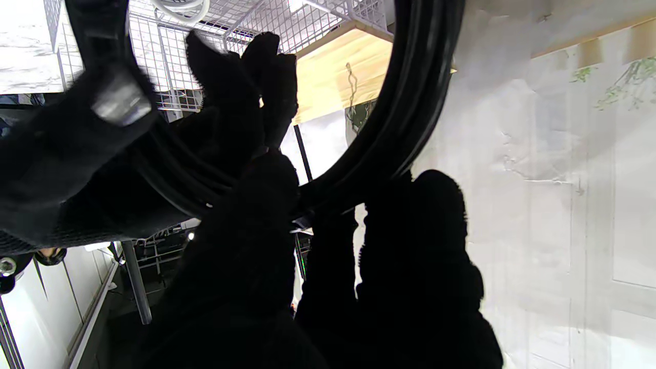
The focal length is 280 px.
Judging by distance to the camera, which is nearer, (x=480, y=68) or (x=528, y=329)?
(x=528, y=329)

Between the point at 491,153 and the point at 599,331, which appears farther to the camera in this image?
the point at 491,153

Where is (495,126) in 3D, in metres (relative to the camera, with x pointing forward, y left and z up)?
(0.541, -0.337, 0.134)

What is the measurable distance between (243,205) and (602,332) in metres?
0.60

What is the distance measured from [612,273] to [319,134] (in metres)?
0.90

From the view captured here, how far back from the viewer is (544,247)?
48.1 cm

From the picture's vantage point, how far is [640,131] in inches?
14.69

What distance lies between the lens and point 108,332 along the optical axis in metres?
4.46

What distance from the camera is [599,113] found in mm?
410

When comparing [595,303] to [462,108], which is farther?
[462,108]

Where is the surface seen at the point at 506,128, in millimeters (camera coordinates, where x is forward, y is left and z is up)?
(525, -348, 127)

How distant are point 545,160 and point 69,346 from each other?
16.106 feet

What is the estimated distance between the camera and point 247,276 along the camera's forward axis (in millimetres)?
64

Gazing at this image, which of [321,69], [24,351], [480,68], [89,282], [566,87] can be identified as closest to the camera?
[321,69]

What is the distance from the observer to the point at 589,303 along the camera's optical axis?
43.0 cm

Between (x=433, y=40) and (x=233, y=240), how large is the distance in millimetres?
76

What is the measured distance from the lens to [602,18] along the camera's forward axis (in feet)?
1.32

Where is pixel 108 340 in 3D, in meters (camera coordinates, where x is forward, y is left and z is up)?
(4.374, 3.380, -2.275)

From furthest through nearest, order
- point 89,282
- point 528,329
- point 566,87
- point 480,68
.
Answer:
point 89,282
point 480,68
point 528,329
point 566,87

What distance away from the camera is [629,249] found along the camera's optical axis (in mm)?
388

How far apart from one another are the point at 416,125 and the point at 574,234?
1.698ft

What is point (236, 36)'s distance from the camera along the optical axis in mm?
522

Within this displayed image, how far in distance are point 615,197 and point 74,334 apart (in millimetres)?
5064
